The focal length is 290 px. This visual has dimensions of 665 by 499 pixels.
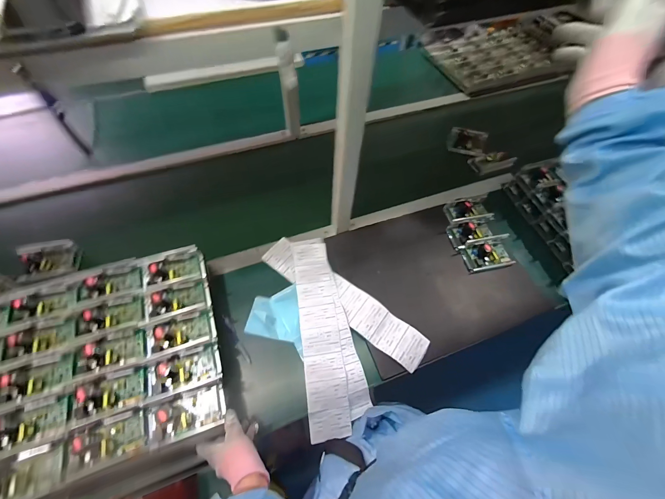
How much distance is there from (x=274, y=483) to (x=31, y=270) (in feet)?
3.11

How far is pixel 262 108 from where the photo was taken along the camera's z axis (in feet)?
4.79

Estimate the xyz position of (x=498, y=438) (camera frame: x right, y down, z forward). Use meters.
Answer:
(0.128, 0.146, 0.222)

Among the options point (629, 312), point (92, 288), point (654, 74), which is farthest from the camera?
point (654, 74)

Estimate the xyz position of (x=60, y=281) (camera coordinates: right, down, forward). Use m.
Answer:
(-0.612, 0.073, 0.645)

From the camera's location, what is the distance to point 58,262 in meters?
0.77

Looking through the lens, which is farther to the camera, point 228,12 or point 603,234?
point 228,12

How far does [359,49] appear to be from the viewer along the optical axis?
0.41m

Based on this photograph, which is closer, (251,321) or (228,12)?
(228,12)

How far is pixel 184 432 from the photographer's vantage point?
1.697ft

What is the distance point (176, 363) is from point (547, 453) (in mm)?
585

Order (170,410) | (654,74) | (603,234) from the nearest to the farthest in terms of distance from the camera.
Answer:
(603,234) < (170,410) < (654,74)

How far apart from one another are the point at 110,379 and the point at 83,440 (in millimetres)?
97

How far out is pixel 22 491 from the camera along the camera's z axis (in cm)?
47.1

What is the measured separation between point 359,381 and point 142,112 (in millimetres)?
1360

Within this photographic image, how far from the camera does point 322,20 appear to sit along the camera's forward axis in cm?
43.1

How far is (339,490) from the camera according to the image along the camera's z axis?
413 mm

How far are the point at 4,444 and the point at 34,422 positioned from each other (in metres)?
0.04

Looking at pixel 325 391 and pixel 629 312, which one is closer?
pixel 629 312

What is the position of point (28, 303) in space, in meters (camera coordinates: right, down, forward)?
(-0.643, 0.114, 0.607)

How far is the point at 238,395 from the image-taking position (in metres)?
0.63

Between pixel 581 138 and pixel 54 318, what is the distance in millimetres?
954

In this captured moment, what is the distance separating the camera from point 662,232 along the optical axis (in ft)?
0.87
